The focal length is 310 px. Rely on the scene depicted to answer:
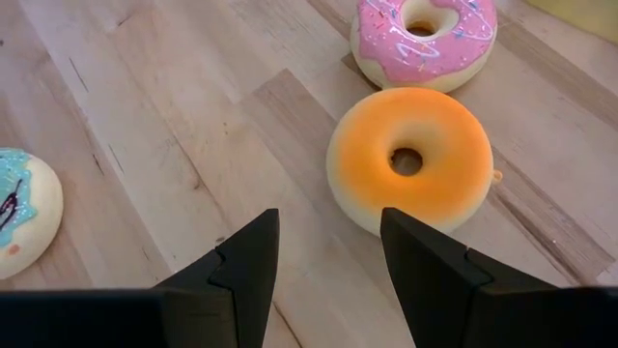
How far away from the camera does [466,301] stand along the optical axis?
0.202 feet

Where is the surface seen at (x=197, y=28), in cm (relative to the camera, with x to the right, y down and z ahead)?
(-8.1, -10.7, 23.2)

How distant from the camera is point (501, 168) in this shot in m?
0.18

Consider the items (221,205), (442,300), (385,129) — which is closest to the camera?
(442,300)

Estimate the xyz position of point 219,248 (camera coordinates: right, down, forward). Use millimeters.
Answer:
(-21, 18, 75)

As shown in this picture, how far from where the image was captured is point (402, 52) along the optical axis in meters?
0.17

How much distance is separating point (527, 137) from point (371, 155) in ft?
0.32

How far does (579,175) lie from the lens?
6.74 inches

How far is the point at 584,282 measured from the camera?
0.16 m

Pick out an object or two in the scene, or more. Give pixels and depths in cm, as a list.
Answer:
- pink doughnut (424, 39): 17.5 cm
- orange doughnut (410, 169): 17.2 cm

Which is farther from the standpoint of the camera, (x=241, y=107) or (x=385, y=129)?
(x=241, y=107)

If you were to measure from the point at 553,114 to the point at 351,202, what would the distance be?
0.13 meters

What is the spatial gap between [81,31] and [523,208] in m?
0.34

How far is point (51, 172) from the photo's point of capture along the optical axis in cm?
20.1

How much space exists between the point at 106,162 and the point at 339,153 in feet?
0.53

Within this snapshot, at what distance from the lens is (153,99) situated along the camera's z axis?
0.724 ft

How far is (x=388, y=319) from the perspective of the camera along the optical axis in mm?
165

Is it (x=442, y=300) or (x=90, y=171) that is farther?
(x=90, y=171)
